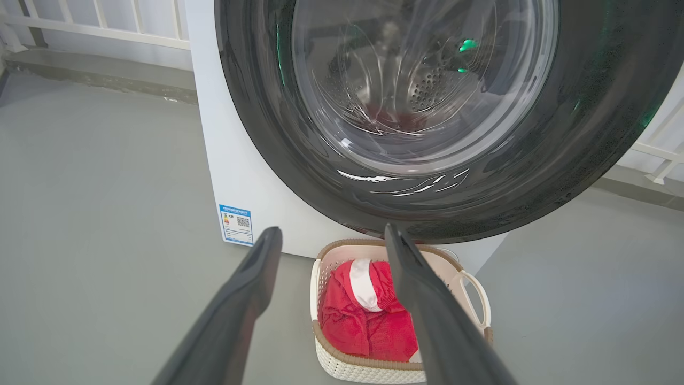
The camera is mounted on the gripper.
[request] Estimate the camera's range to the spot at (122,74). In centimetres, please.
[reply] 102.1
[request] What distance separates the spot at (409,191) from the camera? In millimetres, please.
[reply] 397
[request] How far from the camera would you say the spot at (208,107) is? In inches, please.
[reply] 14.9
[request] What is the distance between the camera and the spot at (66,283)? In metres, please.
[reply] 0.467
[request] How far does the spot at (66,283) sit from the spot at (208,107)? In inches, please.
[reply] 17.7
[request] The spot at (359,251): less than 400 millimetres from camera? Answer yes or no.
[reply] No
